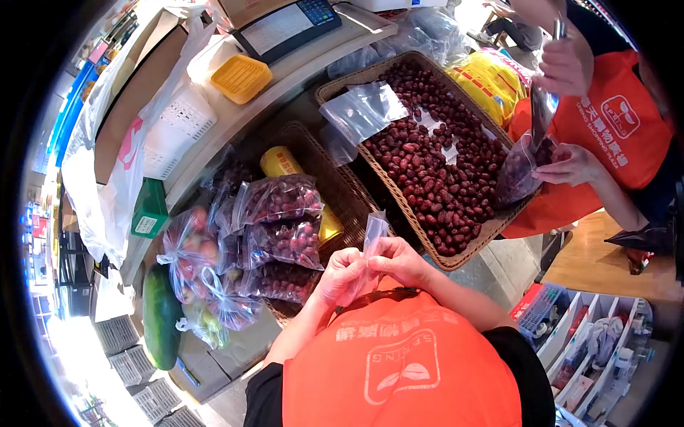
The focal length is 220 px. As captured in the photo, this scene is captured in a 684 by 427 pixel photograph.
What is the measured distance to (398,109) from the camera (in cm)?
51.7

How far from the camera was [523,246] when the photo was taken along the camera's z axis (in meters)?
1.208

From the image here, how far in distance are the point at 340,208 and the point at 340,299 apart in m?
0.340

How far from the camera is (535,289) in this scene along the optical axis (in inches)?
42.67

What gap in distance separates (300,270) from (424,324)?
13.88 inches

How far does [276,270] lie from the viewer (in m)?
0.500

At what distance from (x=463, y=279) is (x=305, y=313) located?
116.7cm

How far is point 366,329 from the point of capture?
264mm

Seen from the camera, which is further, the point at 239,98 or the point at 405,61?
the point at 405,61

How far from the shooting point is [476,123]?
512 mm

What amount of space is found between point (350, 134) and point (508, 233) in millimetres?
630

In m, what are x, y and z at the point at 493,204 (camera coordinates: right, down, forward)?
(0.351, -0.064, 0.483)

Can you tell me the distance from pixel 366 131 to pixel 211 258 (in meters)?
0.534

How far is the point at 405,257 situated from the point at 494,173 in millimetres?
391

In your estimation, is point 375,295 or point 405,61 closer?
point 375,295

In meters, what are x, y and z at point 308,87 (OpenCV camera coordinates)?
(-0.179, -0.525, 0.673)

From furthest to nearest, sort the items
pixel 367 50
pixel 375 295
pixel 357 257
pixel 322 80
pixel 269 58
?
1. pixel 322 80
2. pixel 367 50
3. pixel 269 58
4. pixel 375 295
5. pixel 357 257

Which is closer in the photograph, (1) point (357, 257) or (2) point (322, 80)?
(1) point (357, 257)

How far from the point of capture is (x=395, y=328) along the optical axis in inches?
10.39

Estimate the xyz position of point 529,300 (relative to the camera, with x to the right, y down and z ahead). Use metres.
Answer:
(1.135, 0.469, 1.048)

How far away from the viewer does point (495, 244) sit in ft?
3.966

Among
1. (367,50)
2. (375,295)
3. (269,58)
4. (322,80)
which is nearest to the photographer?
(375,295)

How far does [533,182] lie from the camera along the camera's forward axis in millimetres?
331
